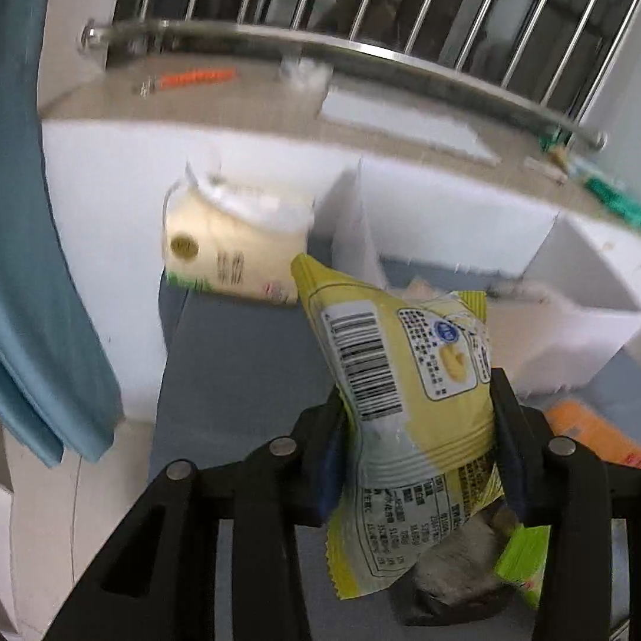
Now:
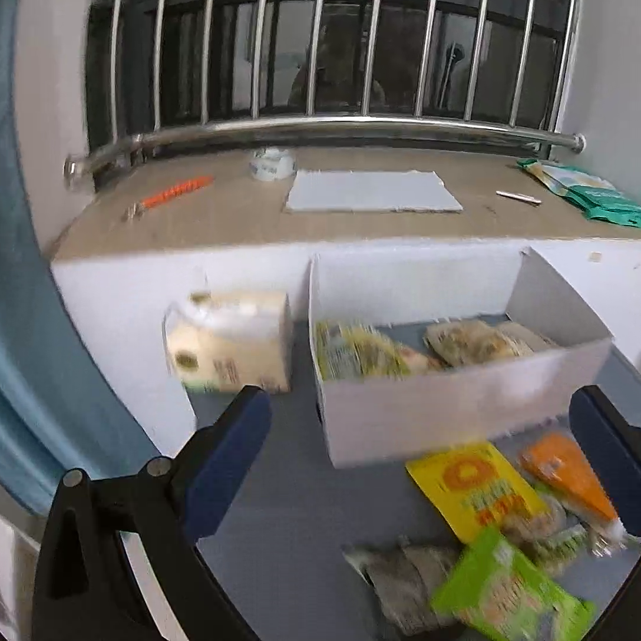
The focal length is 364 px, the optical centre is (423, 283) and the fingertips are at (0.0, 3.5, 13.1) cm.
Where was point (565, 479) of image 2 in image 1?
[589, 444]
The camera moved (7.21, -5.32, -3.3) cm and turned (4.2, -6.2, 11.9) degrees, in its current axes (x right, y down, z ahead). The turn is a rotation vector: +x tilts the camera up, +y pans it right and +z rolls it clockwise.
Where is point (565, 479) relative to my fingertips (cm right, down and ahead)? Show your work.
Same point in image 1: (589, 444)
Lens distortion: too large to triangulate
Estimated depth ≈ 27.9 cm
Right of the camera ≈ 13.0 cm
Down from the camera ≈ 17.9 cm
From the fingertips = (right, down, depth) − fingertips = (13.0, 17.9, 27.9) − (0.0, 3.5, 13.1) = (13.0, 14.4, 14.8) cm
Between the fingers? no
